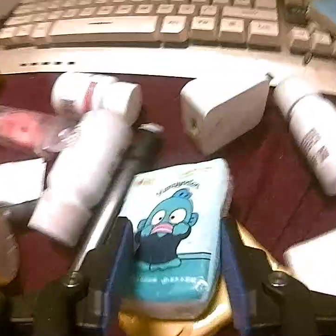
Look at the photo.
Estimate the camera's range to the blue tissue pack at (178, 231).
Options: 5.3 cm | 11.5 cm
11.5 cm
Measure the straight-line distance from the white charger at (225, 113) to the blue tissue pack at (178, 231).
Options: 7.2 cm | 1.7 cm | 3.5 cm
7.2 cm
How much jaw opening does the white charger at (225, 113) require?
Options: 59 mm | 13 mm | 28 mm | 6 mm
59 mm
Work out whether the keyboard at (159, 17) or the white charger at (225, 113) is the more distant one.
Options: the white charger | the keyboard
the keyboard
